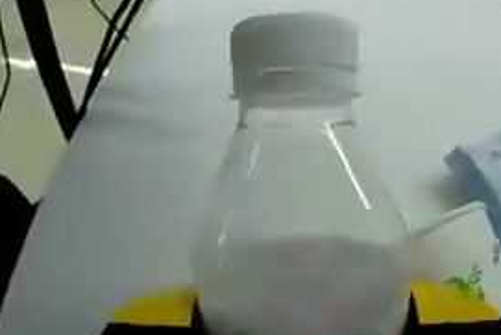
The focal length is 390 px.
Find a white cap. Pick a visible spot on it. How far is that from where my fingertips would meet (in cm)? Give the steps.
Where the fingertips would meet: at (297, 271), depth ≈ 12.4 cm
White cap: at (285, 54), depth ≈ 8.0 cm
Ahead = object depth − fingertip depth = 8.0 − 12.4 = -4.4 cm
Right of the fingertips ≈ -0.2 cm
Down from the fingertips ≈ -6.4 cm
Total distance = √(ahead² + right² + down²) = √((-4.4)² + (-0.2)² + (-6.4)²) = 7.8 cm
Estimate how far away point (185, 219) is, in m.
0.211
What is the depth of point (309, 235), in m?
0.070
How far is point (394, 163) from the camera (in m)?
0.264
